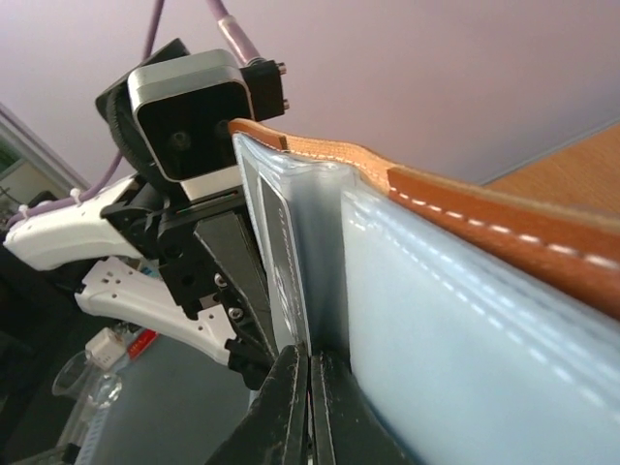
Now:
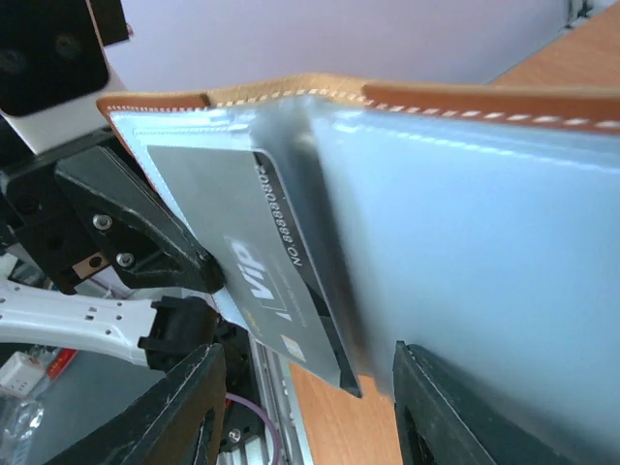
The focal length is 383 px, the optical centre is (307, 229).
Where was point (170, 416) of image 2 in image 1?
on the gripper
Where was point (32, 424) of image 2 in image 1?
[110, 396]
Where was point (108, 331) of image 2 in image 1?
[200, 327]
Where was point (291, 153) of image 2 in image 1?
moved
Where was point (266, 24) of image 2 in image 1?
[378, 57]
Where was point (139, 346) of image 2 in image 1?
[226, 347]
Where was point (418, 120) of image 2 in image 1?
moved
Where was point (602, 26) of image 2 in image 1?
out of view
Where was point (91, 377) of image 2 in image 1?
[165, 364]
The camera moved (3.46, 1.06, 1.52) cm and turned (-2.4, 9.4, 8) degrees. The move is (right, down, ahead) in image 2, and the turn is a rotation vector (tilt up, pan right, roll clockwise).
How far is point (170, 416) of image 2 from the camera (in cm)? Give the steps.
Match in image 1: it moves with the camera, so can't triangulate
Estimated depth ≈ 6.4 cm
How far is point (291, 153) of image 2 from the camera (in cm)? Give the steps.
Match in image 1: it moved, so can't triangulate
Estimated depth ≈ 7.7 cm
